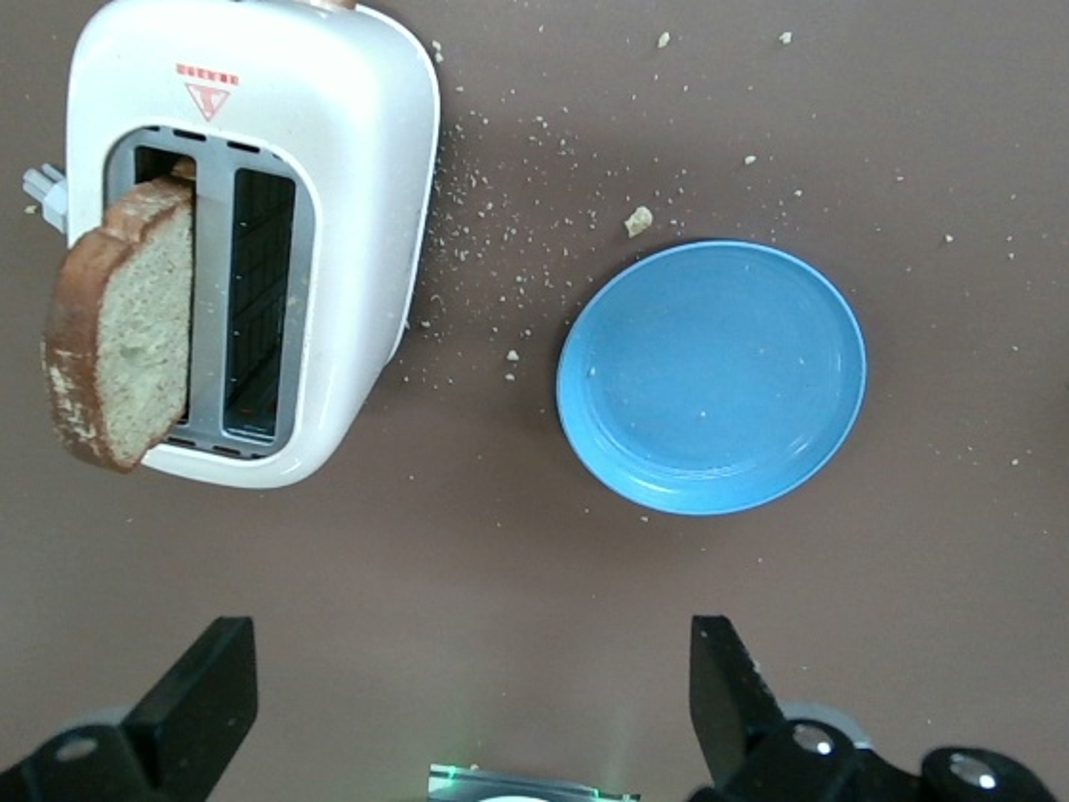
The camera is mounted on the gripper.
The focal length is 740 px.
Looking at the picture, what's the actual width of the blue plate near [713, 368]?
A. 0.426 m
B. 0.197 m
B

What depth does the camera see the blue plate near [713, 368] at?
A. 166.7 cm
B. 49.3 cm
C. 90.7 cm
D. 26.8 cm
B

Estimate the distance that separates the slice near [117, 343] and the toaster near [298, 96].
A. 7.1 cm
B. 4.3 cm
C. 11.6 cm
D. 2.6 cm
C

